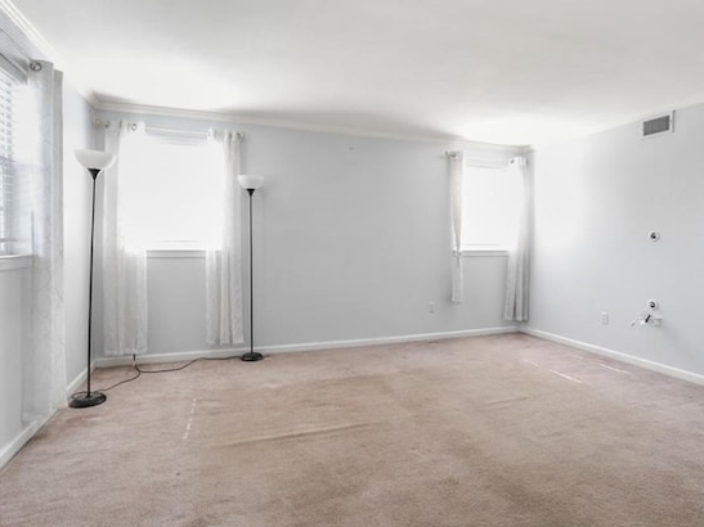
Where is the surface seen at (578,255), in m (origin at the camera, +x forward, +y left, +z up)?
(4.79, -2.65, 0.10)

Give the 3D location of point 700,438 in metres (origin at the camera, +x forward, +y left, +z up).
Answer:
(2.56, -2.21, -1.11)

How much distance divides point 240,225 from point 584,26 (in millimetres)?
3374

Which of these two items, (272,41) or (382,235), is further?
(382,235)

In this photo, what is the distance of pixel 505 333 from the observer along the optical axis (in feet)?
18.0

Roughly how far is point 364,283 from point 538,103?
257 cm

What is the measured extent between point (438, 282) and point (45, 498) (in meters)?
4.16

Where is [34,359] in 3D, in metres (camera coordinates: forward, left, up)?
(2.55, 1.89, -0.57)

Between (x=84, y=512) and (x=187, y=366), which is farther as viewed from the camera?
(x=187, y=366)

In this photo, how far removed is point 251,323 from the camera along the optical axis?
445 centimetres

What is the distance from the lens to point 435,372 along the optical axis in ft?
12.9

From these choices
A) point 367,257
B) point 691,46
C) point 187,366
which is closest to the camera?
point 691,46

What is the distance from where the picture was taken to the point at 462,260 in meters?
5.28

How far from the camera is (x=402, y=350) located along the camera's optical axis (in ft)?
15.5

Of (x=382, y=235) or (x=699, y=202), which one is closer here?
(x=699, y=202)

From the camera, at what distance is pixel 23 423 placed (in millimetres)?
2528

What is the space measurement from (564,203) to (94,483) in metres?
5.14

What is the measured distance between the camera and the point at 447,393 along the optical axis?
3.35 m

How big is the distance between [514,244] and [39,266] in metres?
4.98

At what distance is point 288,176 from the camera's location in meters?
4.58

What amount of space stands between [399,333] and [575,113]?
3.02m

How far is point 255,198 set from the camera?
449 centimetres

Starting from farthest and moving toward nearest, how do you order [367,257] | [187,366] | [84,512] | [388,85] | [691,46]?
1. [367,257]
2. [187,366]
3. [388,85]
4. [691,46]
5. [84,512]
